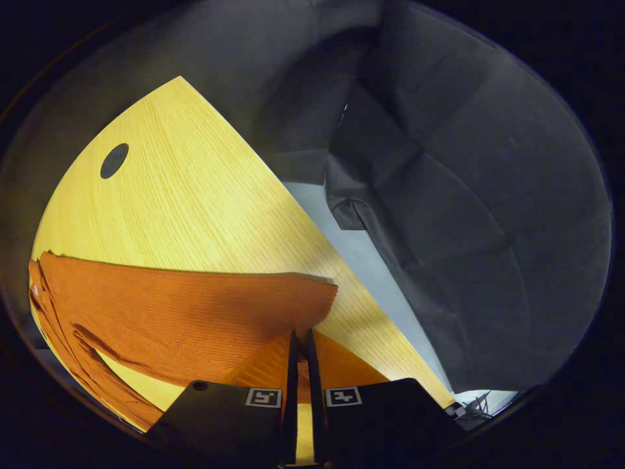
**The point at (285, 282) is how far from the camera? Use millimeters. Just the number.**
141

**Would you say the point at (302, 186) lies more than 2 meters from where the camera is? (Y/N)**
N

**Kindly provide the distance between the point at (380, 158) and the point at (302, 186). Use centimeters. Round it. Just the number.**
56

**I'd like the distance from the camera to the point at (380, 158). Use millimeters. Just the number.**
507

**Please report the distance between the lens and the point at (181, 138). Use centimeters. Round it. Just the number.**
15

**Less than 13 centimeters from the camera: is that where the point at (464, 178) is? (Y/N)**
N

